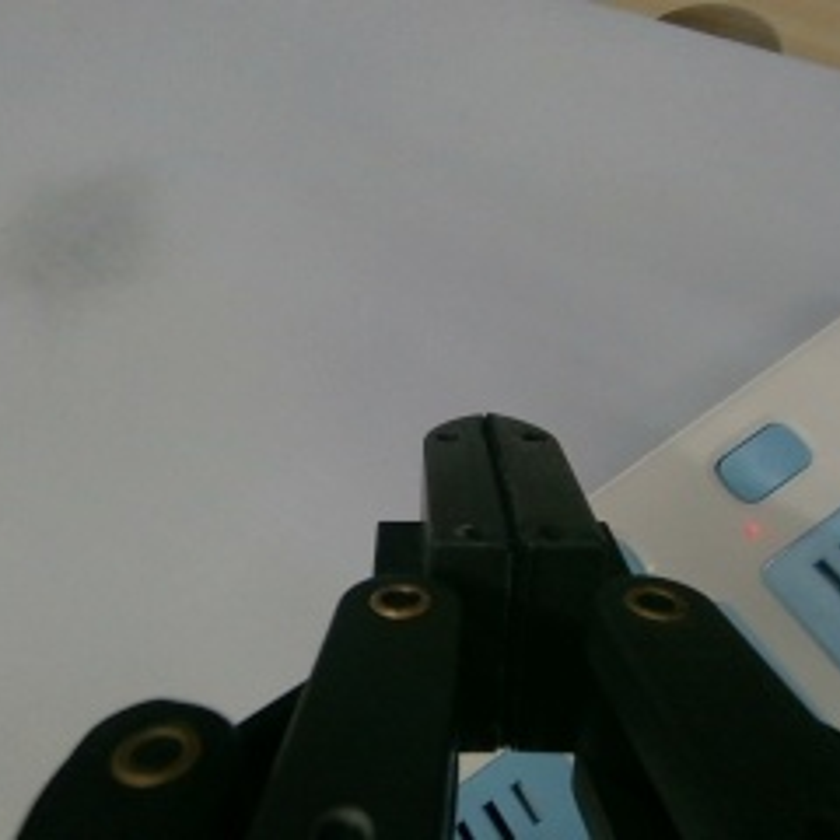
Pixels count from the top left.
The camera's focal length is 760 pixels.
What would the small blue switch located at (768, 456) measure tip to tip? 1.8 centimeters
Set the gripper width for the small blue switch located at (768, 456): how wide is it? 1.1 centimeters
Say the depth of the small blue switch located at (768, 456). 15.5 centimeters
